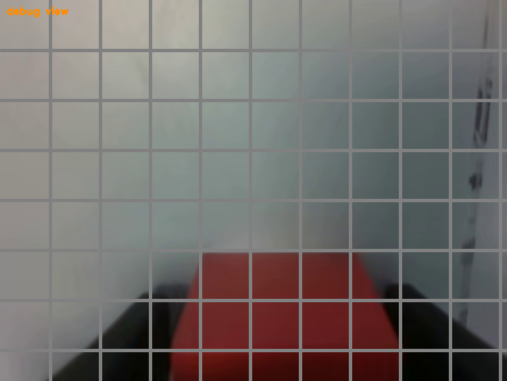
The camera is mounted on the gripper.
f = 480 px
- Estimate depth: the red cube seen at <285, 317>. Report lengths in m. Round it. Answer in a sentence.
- It's 0.10 meters away.
